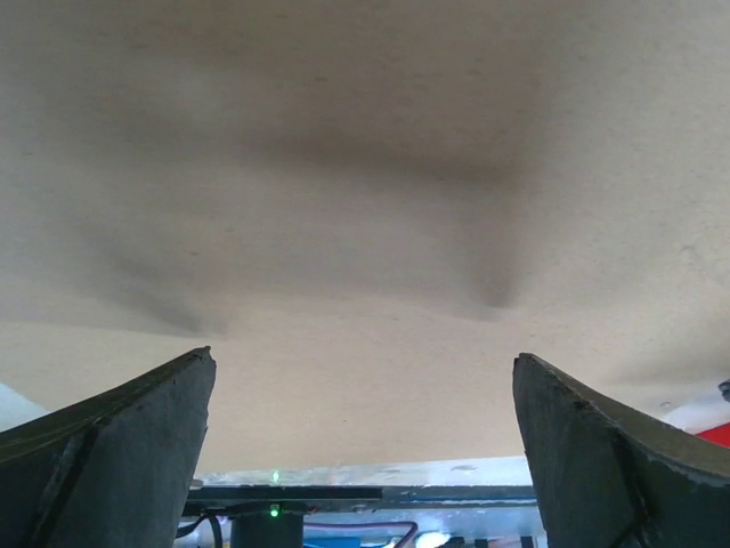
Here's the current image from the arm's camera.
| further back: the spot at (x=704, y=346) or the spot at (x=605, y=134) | the spot at (x=704, y=346) |
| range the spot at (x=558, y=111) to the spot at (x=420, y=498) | 20 inches |
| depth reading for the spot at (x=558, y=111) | 4 inches |
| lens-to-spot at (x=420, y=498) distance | 20 inches |
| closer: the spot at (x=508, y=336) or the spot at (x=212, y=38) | the spot at (x=212, y=38) |
